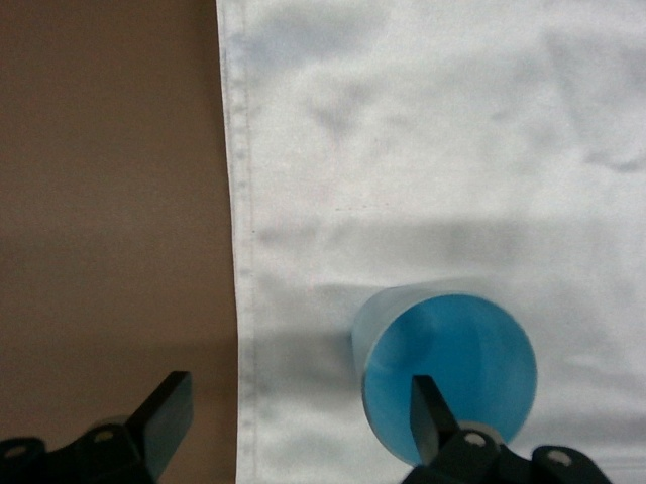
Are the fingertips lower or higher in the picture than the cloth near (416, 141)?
lower
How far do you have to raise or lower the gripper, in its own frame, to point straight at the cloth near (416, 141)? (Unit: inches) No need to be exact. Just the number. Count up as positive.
+5
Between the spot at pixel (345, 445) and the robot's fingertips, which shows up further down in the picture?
the spot at pixel (345, 445)
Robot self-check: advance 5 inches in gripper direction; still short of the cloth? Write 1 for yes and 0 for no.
0
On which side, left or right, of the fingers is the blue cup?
right
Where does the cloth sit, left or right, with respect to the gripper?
right
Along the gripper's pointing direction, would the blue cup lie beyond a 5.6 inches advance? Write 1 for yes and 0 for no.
0
